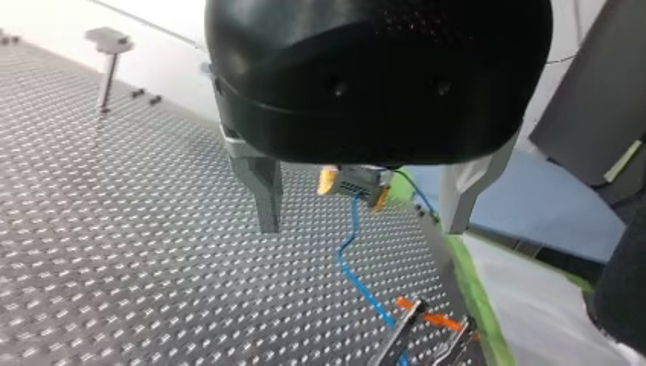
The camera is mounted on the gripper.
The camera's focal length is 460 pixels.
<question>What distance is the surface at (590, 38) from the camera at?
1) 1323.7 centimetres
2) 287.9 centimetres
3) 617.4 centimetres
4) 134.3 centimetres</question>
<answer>4</answer>
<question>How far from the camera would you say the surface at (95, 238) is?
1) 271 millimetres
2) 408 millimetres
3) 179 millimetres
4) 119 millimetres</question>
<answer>2</answer>
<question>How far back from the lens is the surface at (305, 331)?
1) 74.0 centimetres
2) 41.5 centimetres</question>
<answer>2</answer>
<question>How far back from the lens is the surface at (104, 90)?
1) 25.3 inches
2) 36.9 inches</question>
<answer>1</answer>
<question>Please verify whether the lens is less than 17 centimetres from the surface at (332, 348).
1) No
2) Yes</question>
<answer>1</answer>
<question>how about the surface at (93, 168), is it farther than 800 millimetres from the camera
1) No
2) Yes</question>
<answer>1</answer>
